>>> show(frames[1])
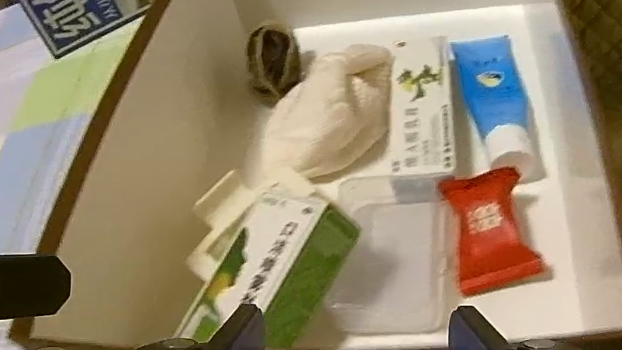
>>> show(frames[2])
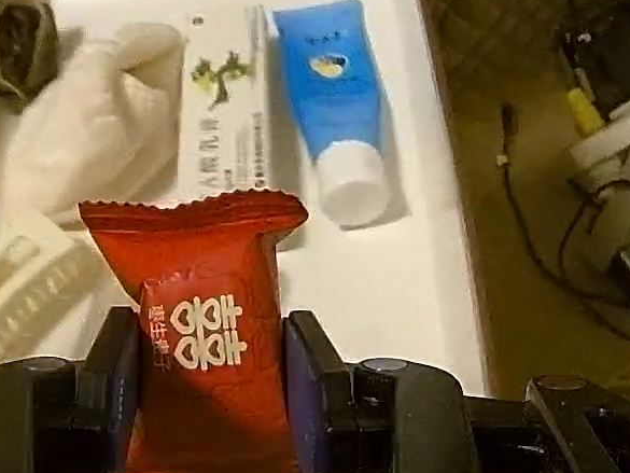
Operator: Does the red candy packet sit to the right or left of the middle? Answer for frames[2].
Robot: Left
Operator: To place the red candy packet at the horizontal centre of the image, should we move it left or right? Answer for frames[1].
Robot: Left
